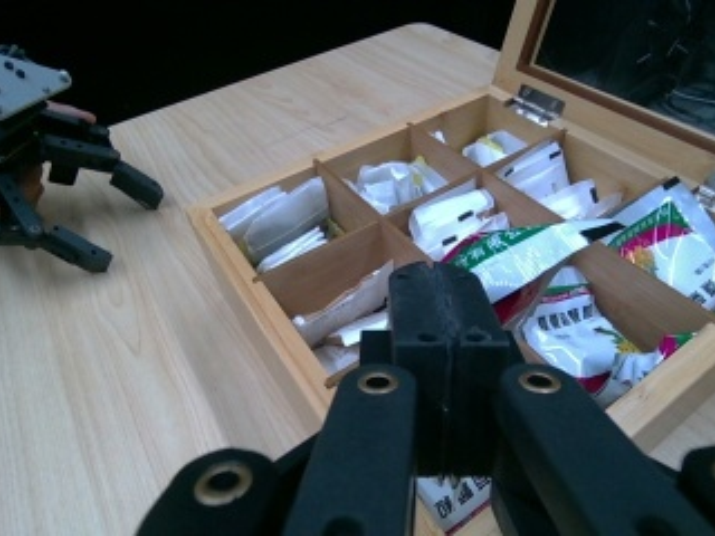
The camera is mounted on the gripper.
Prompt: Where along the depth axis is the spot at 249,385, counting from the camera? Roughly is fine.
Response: About 28cm.

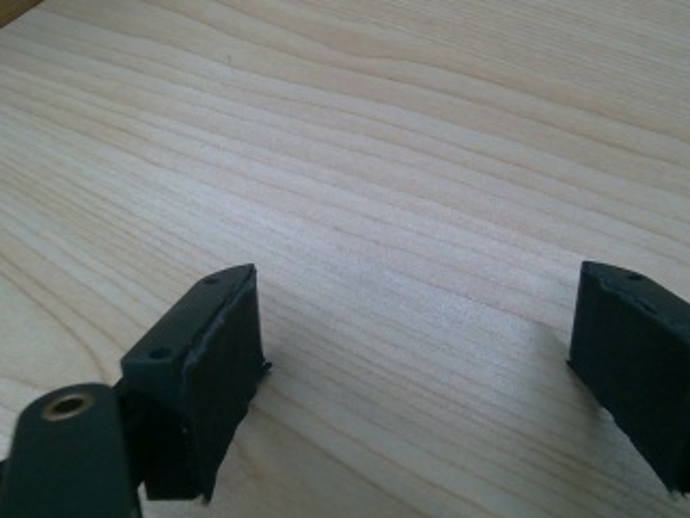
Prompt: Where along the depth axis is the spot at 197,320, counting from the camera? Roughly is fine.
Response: About 7cm.

